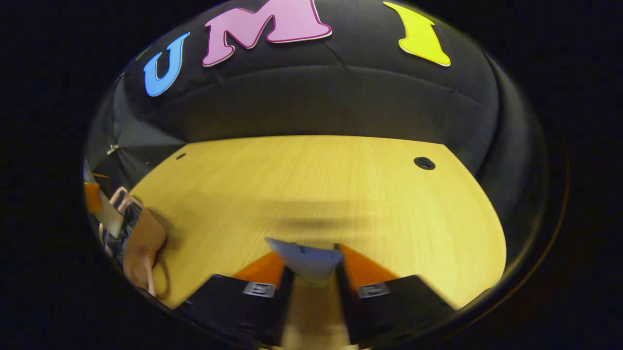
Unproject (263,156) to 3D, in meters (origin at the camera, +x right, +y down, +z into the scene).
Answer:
(-0.120, -0.066, 0.367)

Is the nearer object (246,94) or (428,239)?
(428,239)

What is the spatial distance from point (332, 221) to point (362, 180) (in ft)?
0.359

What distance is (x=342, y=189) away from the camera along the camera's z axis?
0.257 m

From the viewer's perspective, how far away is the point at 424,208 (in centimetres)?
20.2

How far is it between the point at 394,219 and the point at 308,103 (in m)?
0.349

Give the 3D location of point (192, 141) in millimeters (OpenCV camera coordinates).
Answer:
(-528, -193, 510)

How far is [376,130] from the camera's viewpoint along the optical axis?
381 mm

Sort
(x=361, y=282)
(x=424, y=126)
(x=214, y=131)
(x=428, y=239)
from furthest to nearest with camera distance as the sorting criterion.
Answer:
1. (x=214, y=131)
2. (x=424, y=126)
3. (x=428, y=239)
4. (x=361, y=282)

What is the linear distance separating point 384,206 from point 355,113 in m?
0.274

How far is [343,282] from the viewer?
77 millimetres

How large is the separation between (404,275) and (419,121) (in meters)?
0.410

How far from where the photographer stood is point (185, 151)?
1.623 ft

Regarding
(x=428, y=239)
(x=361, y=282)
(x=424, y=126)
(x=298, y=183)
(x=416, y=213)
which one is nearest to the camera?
(x=361, y=282)

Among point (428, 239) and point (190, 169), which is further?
point (190, 169)

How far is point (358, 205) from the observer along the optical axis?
8.86 inches

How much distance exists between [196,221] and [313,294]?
0.234 metres

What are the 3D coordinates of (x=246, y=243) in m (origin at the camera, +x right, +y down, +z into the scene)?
(-0.091, 0.100, 0.184)

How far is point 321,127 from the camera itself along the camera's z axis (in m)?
0.410

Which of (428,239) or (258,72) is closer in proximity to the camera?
(428,239)

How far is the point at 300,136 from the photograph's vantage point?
43.8 centimetres

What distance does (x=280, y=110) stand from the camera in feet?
1.232

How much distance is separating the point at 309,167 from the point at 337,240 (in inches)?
7.09
